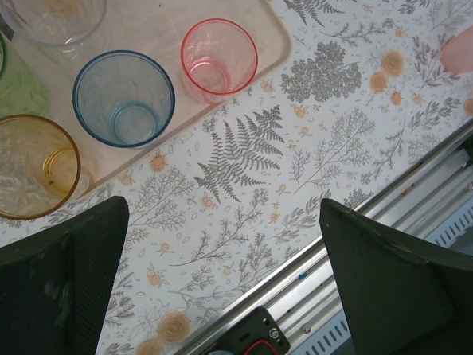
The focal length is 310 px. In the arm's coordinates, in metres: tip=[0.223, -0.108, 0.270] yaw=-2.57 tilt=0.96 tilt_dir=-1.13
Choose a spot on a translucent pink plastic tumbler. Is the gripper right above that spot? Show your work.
Translucent pink plastic tumbler: pixel (218, 50)
Spot straight below the gripper: (185, 194)
Error right in the picture ≈ 0.039 m
Error up in the picture ≈ 0.188 m
Picture right, in the arm's axes = (cos(yaw), sin(yaw)) = (cos(-2.57), sin(-2.57)) = (-0.841, -0.541)
Picture up, in the arm's axes = (-sin(yaw), cos(yaw)) = (0.541, -0.841)
Move = error right × picture right + error up × picture up = 0.039 × (-0.841, -0.541) + 0.188 × (0.541, -0.841) = (0.069, -0.179) m
Goal = tip + move = (0.223, -0.108) + (0.069, -0.179) = (0.292, -0.287) m
Distance to move = √(0.069² + (-0.179)²) = 0.192 m
Lined up (within 0.02 m)? 0.192 ≥ 0.02, so no
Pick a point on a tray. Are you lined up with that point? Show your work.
Tray: pixel (154, 8)
Spot straight below the gripper: (185, 194)
Error right in the picture ≈ -0.045 m
Error up in the picture ≈ 0.244 m
Picture right, in the arm's axes = (cos(yaw), sin(yaw)) = (cos(-2.57), sin(-2.57)) = (-0.841, -0.541)
Picture up, in the arm's axes = (-sin(yaw), cos(yaw)) = (0.541, -0.841)
Move = error right × picture right + error up × picture up = -0.045 × (-0.841, -0.541) + 0.244 × (0.541, -0.841) = (0.170, -0.181) m
Goal = tip + move = (0.223, -0.108) + (0.170, -0.181) = (0.393, -0.289) m
Distance to move = √(0.170² + (-0.181)²) = 0.248 m
Lined up (within 0.02 m)? 0.248 ≥ 0.02, so no
